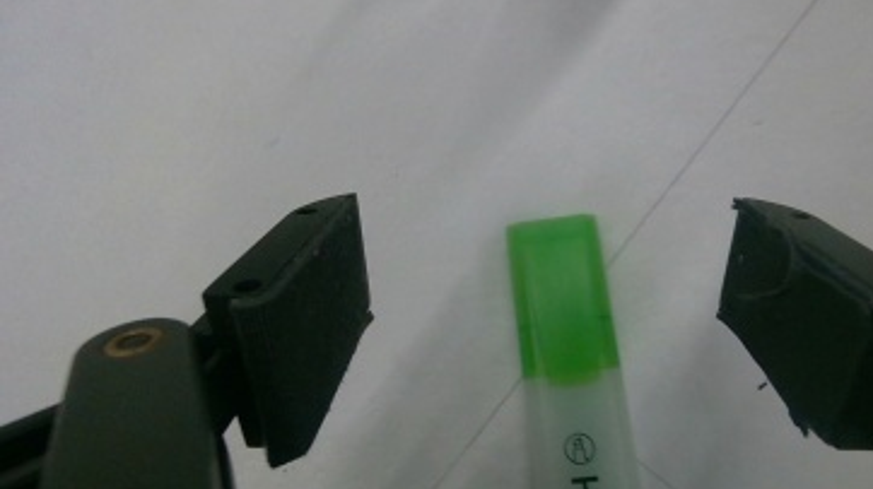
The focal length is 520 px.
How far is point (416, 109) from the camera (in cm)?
15.5
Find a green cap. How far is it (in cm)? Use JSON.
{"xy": [558, 283], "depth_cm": 12.8}
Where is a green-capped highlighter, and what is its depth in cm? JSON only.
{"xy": [579, 429], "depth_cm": 12.1}
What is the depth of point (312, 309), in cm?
8.6
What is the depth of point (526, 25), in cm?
15.9
